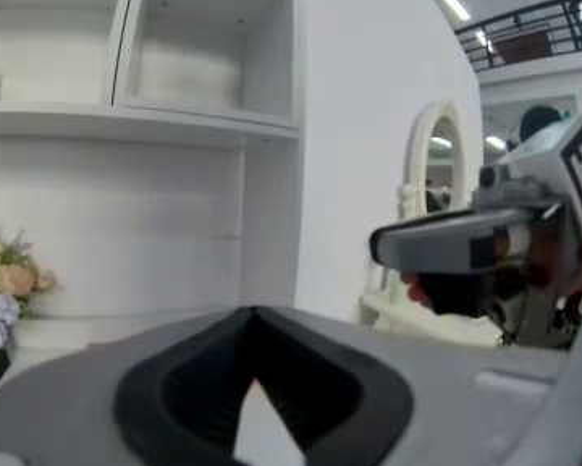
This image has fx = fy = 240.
**What's the depth of the spot at pixel (385, 49) in this frame?**
32.5 inches

**Determine whether the spot at pixel (236, 42) or the spot at pixel (398, 175) is closer to the camera.**
the spot at pixel (236, 42)

**Which would the camera see as farther away: the spot at pixel (274, 21) or the spot at pixel (435, 259)?**
the spot at pixel (274, 21)

**Is the spot at pixel (71, 326) nearer to the point the photo was taken from than the spot at pixel (383, 159)? Reply YES or NO.**
YES

**Distance of the spot at pixel (398, 175) relative to the spot at pixel (274, 21)?**
30.7 inches

**Please give distance of the spot at pixel (385, 49) from the spot at pixel (71, 326).**
54.7 inches

**Between the spot at pixel (236, 42) and the spot at pixel (383, 159), what's the distance?**
26.3 inches

